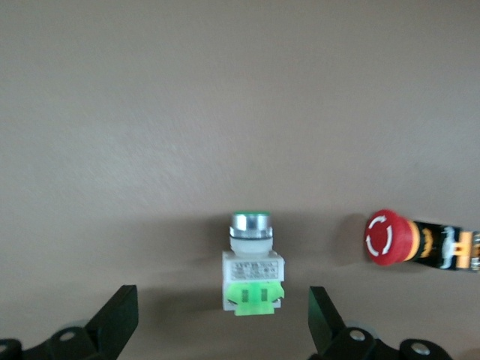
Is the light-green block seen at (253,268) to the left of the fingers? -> No
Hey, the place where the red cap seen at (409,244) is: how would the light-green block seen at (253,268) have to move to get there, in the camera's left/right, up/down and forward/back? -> Right by 10.0 centimetres, up by 1.1 centimetres, forward by 1.5 centimetres
